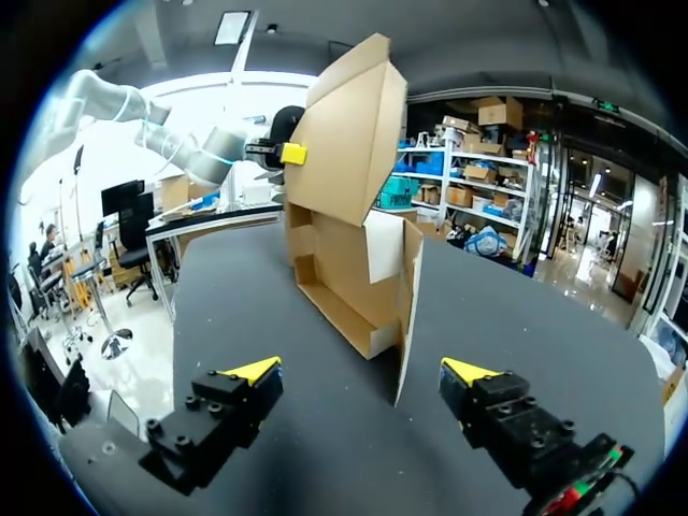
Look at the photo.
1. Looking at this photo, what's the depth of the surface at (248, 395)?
About 6.9cm.
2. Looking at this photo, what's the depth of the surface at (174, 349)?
About 19.0cm.
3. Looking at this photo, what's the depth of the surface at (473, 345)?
About 24.2cm.
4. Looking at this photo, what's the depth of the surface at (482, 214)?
About 233.1cm.
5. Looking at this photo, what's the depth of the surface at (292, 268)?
About 41.9cm.
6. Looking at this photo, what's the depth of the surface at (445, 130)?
About 237.0cm.
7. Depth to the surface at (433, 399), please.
It's roughly 17.6cm from the lens.
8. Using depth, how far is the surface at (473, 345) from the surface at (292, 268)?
Just about 33.5cm.
